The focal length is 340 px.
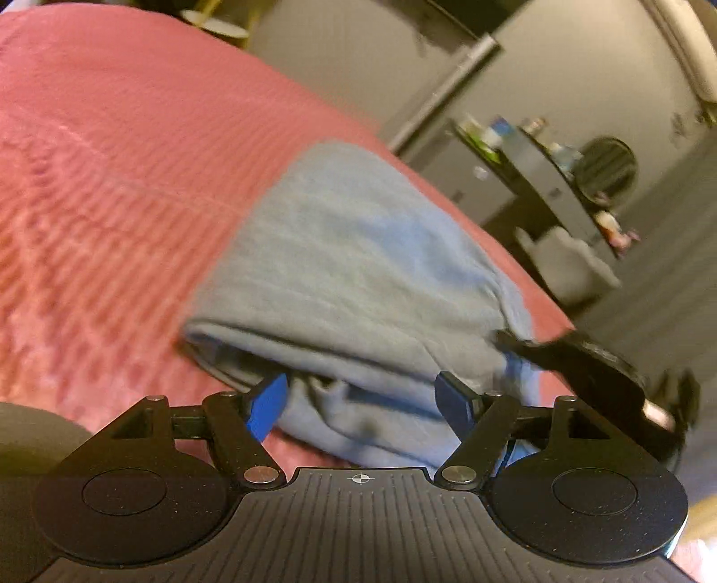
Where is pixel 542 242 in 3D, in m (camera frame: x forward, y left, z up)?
(1.406, -0.844, 0.269)

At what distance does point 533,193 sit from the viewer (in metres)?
1.419

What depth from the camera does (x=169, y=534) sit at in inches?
1.61

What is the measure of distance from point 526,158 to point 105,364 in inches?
64.77

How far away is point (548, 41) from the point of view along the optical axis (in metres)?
1.145

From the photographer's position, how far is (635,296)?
1333mm

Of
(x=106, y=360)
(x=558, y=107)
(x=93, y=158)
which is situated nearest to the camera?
(x=106, y=360)

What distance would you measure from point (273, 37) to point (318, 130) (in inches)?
60.42

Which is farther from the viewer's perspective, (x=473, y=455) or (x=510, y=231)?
(x=510, y=231)

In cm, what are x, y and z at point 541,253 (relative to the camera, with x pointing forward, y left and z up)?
(142.2, -84.0, 22.0)

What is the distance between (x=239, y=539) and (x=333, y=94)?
6.311ft

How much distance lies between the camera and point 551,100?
1.350 meters

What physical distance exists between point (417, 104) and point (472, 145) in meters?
0.435

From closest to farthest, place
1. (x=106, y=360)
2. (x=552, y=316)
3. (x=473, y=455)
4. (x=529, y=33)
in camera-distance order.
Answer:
(x=473, y=455) < (x=106, y=360) < (x=552, y=316) < (x=529, y=33)

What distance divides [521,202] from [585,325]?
0.767 meters

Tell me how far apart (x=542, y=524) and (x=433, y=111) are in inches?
64.67

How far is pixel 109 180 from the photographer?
19.9 cm

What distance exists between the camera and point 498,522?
4.7 cm

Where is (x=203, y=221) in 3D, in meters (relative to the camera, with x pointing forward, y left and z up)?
(0.241, 0.124, 0.061)

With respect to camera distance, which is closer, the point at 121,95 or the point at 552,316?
the point at 121,95

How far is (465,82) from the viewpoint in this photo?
4.121 ft

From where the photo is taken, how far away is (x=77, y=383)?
0.428 ft

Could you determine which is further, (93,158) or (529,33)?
(529,33)
